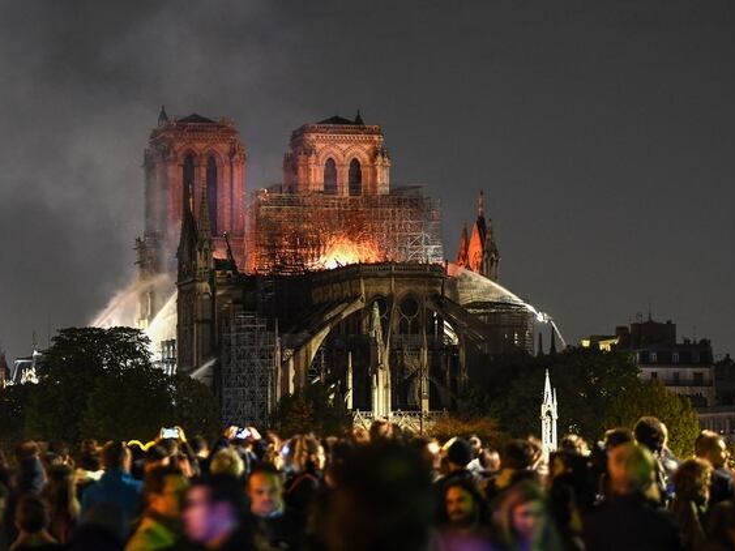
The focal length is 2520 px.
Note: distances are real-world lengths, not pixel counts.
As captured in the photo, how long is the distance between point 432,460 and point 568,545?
851 centimetres

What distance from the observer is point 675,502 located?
21.6 meters

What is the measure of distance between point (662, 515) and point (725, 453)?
7.16 meters

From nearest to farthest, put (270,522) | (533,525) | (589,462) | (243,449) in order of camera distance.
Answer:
(533,525), (270,522), (589,462), (243,449)

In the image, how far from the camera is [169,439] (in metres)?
28.4

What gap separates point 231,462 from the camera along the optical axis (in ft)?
69.1

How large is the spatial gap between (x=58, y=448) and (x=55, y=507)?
11.9 m

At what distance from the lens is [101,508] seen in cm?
1715

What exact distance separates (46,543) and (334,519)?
6.10m

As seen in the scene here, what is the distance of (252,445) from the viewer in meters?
33.4

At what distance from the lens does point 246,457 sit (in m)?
27.5

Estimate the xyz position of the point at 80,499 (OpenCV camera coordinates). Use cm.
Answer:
(-288, 225, 2521)

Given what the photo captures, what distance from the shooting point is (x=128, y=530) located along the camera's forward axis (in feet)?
59.4

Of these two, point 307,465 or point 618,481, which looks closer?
point 618,481

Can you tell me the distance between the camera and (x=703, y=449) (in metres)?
24.2

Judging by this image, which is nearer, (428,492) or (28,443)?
(428,492)

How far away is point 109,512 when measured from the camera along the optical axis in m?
17.1

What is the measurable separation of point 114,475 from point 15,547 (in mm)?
3854

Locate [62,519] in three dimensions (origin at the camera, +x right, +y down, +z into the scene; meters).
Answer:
(-2.70, 2.15, 22.18)

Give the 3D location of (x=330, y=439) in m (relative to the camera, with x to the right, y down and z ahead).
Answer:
(-0.44, 1.98, 30.39)

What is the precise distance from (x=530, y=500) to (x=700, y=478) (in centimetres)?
603

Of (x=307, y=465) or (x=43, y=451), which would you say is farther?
(x=43, y=451)

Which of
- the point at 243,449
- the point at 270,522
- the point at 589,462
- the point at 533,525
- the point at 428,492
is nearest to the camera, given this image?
the point at 428,492
